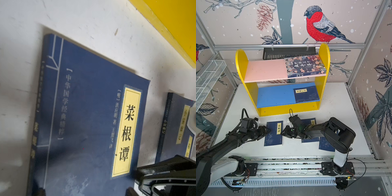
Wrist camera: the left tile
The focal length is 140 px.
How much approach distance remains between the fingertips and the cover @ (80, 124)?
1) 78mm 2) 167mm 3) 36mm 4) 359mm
3) 36mm

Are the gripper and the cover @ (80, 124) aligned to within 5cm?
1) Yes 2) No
1) Yes

